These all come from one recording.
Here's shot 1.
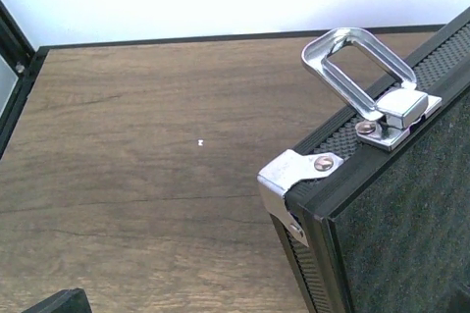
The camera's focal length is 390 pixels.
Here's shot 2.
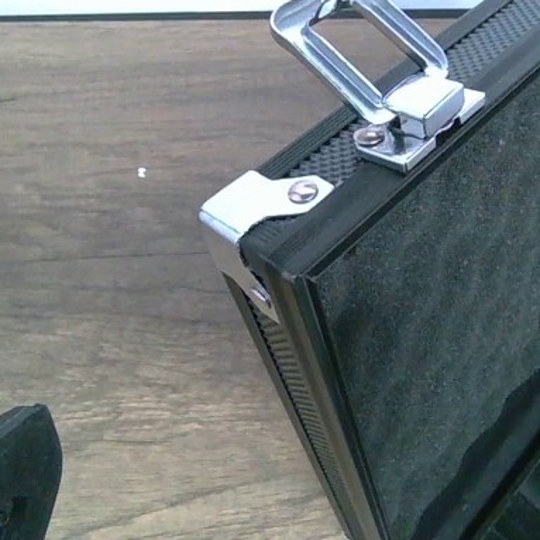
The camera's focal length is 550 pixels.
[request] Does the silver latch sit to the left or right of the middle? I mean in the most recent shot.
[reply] right
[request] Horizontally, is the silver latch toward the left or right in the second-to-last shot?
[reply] right
